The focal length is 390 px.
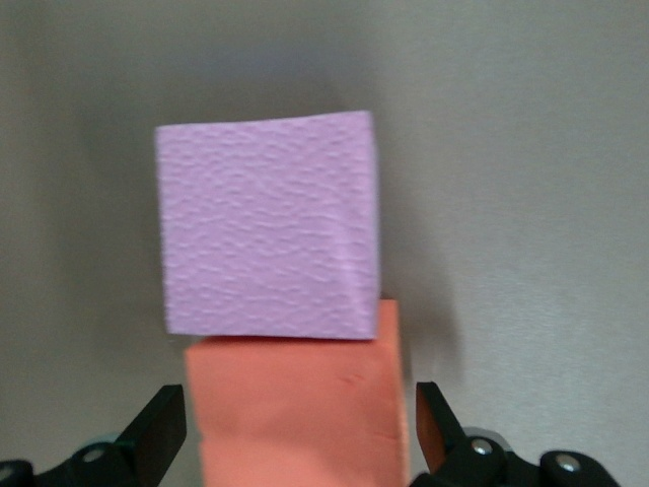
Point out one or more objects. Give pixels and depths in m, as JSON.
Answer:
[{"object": "orange block", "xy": [295, 416], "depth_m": 0.114}, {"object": "pale pink block", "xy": [266, 224], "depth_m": 0.106}]

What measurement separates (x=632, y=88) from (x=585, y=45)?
0.02 meters

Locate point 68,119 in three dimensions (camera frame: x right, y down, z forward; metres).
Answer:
(-0.121, -0.059, 0.182)

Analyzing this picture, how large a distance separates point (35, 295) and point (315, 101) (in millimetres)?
164

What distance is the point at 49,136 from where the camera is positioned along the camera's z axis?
0.18 meters

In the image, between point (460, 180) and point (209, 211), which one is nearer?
point (209, 211)

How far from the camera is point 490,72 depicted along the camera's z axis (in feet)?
0.50

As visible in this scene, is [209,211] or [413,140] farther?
[413,140]

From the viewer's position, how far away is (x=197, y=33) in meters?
0.17

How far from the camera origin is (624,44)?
5.68 inches

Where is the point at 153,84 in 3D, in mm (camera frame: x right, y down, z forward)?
(-77, -72, 174)

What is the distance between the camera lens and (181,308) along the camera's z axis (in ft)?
0.37

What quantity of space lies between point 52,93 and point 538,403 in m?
0.26

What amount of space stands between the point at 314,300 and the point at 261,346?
0.080ft

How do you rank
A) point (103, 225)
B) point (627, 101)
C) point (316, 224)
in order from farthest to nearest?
point (103, 225), point (627, 101), point (316, 224)

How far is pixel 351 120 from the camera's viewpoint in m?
0.10

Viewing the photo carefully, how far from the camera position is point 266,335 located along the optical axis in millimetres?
109

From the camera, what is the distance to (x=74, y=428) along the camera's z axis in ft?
0.63
